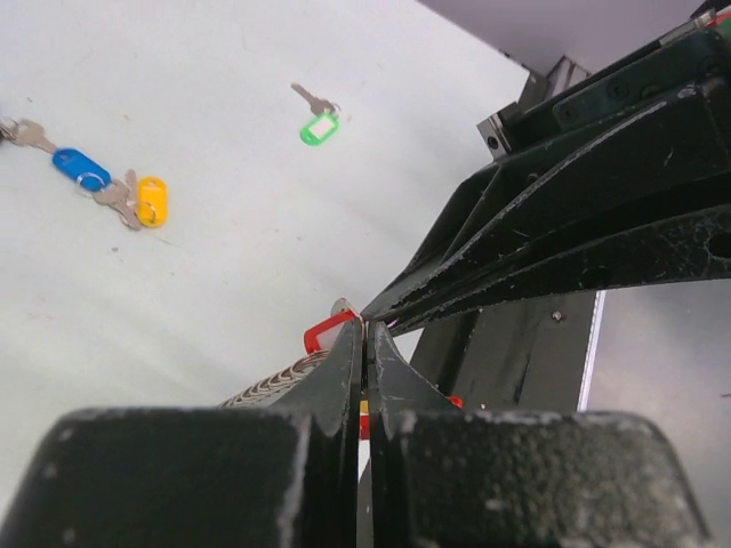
The z-distance from the camera to pixel (197, 134) is 410 mm.
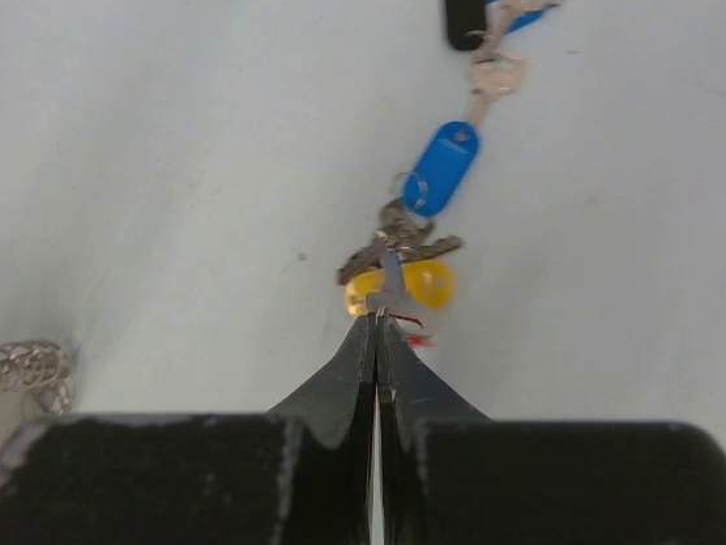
The z-distance from the camera to pixel (371, 237) is 237 mm.
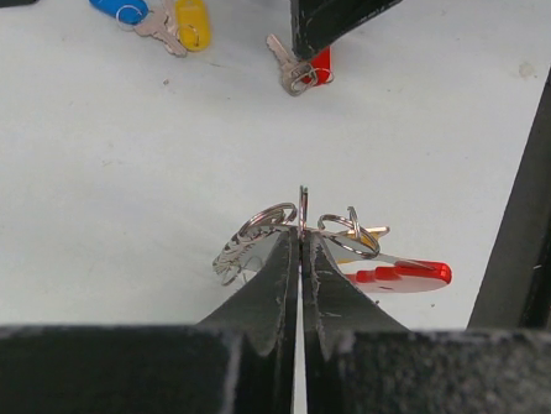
The z-distance from the camera to pixel (271, 192) is 317 mm.
